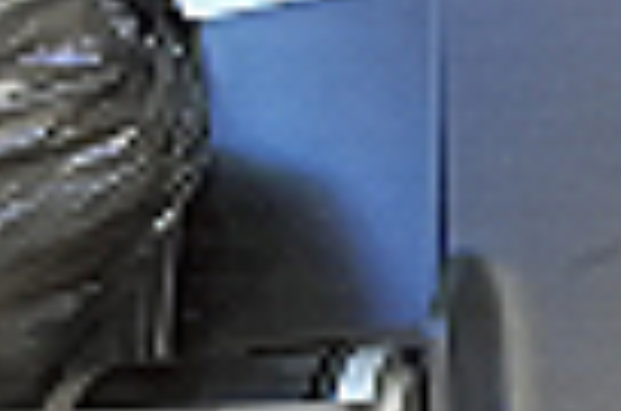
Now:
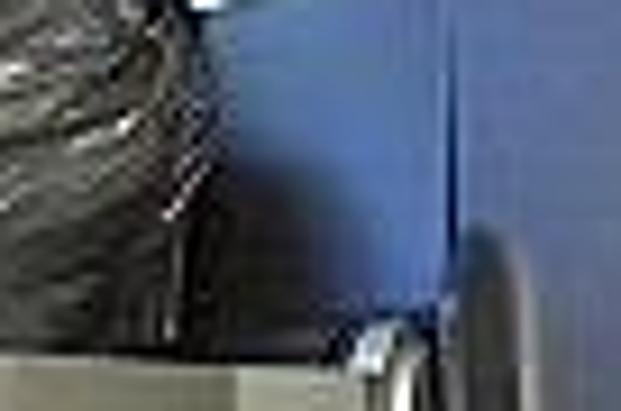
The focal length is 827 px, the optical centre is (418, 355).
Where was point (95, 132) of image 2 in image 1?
[88, 150]
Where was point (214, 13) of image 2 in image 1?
[208, 22]
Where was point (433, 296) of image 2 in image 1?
[424, 316]
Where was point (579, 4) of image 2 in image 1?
[570, 27]
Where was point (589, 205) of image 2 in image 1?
[578, 230]
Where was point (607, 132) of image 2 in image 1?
[597, 157]
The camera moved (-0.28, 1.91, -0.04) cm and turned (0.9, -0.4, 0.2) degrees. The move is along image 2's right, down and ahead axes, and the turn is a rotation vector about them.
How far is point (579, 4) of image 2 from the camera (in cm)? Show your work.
Same point in image 1: (570, 27)
Lens distortion: small
Without the rotation = (570, 27) rotated by (-0.9, 0.4, -0.2) degrees = (574, 41)
Disparity in y = 41 - 4 = 37 px
Pixels from centre = 41 - 355 = -314 px
Depth = (focal length · move down - pixels from centre · move ahead) / disparity = (827 · 1.91 - (-314) · (-0.04)) / 37 = (1579.57 - 12.56) / 37 = 1567.01 / 37 = 42.4 cm
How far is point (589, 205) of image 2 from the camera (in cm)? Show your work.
Same point in image 1: (578, 230)
Lens distortion: small
Without the rotation = (578, 230) rotated by (-0.9, 0.4, -0.2) degrees = (583, 243)
Disparity in y = 243 - 205 = 38 px
Pixels from centre = 243 - 355 = -112 px
Depth = (focal length · move down - pixels from centre · move ahead) / disparity = (827 · 1.91 - (-112) · (-0.04)) / 38 = (1579.57 - 4.48) / 38 = 1575.09 / 38 = 41.4 cm
